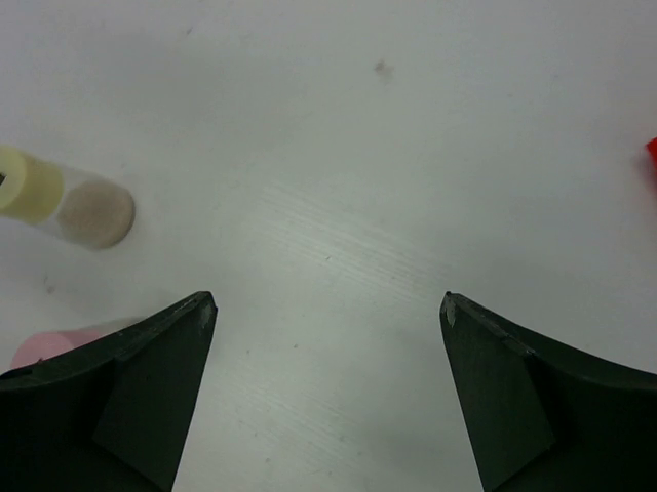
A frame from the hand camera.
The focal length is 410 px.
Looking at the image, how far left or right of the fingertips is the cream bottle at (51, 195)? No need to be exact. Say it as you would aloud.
Nineteen centimetres to the left.
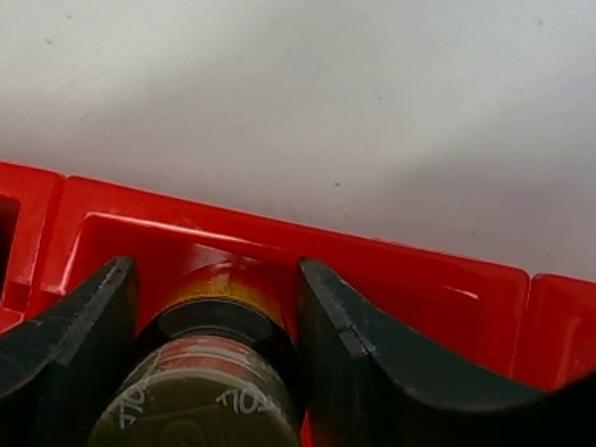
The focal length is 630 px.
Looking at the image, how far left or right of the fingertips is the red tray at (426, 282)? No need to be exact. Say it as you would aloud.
Five centimetres to the right.
